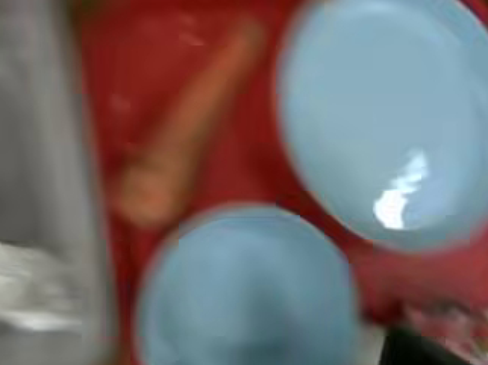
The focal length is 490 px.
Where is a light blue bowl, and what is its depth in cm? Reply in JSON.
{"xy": [247, 300], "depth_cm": 29.8}
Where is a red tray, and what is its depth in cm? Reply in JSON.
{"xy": [150, 35], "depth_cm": 29.9}
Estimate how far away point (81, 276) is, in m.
0.261
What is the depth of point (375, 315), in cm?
32.1
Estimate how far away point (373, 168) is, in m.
0.328
